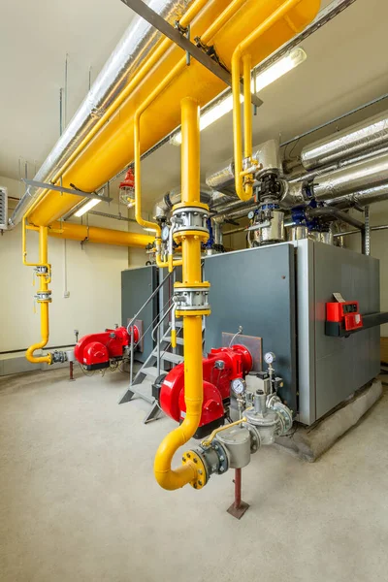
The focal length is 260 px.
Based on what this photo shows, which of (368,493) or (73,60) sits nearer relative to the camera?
(368,493)

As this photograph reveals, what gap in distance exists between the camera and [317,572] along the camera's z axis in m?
1.18

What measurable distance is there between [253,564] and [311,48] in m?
3.31

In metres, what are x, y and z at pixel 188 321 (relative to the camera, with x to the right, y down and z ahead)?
(-0.03, 0.16, 1.37)

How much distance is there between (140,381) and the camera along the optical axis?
130 inches

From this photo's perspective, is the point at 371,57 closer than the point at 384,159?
Yes

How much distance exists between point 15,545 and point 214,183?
11.2 feet

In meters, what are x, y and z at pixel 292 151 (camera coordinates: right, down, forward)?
(1.32, -1.87, 3.49)

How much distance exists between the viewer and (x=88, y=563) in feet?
4.02

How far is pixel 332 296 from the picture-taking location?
7.48ft

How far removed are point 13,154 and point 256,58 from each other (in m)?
3.60

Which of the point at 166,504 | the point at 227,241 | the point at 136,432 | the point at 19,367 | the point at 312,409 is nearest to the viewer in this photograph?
the point at 166,504

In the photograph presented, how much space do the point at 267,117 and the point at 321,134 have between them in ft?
2.74

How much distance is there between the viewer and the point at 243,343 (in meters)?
2.30

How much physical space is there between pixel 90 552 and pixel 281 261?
208 centimetres

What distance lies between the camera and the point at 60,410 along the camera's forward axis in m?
2.92

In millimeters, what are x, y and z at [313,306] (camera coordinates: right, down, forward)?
(947, 119, 2053)

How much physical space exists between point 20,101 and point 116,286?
333 centimetres

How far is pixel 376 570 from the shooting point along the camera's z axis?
1192 mm

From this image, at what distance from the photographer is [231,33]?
114 cm

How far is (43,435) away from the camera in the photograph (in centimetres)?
241

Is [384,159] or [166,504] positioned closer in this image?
[166,504]

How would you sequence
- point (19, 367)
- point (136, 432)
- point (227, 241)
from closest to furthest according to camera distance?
point (136, 432), point (19, 367), point (227, 241)
